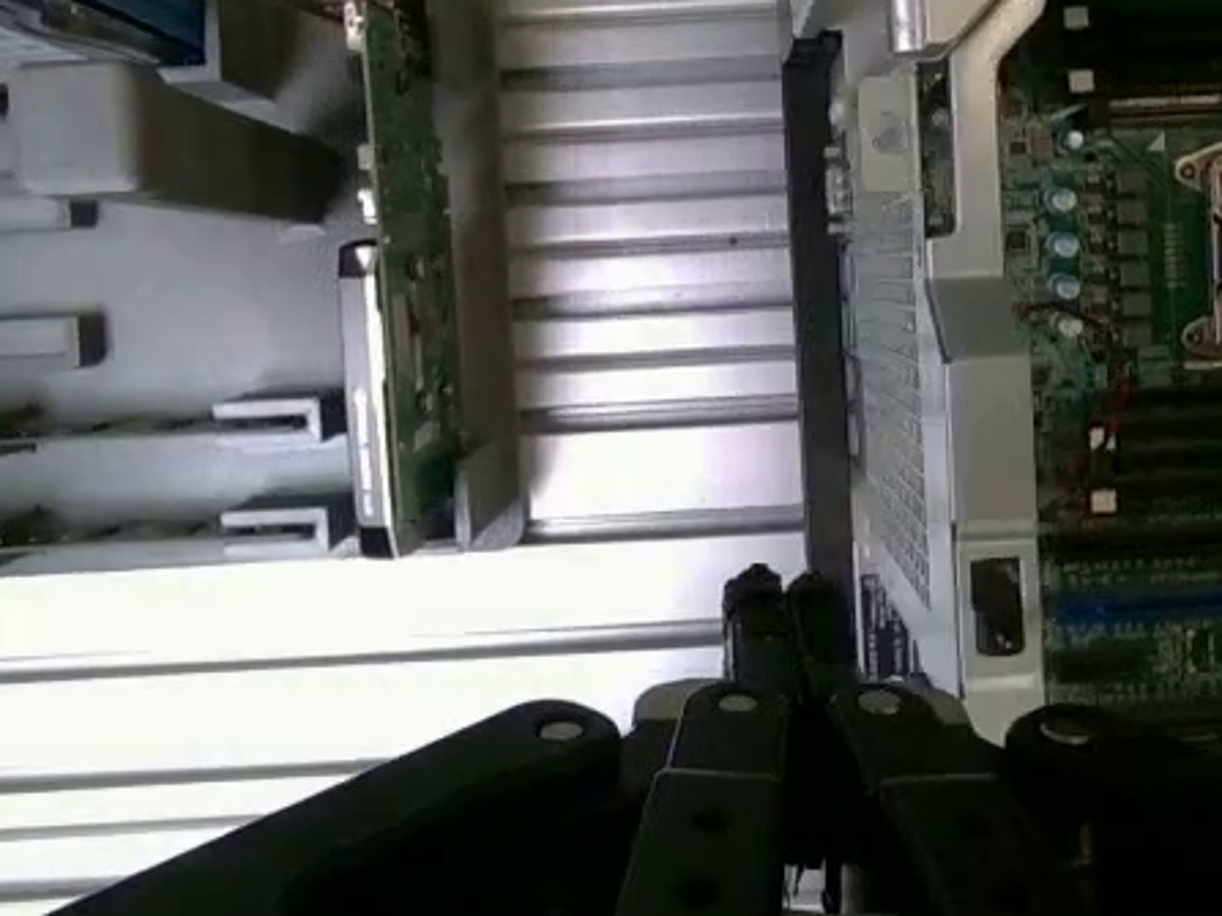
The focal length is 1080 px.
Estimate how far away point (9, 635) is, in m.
0.38
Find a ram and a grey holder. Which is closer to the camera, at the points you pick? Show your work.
Ram: at (408, 288), depth ~ 31.0 cm
Grey holder: at (107, 231), depth ~ 36.1 cm
Compare the depths: 31.0 < 36.1
Closer to the camera: ram
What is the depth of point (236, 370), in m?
0.36
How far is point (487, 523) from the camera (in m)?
0.35
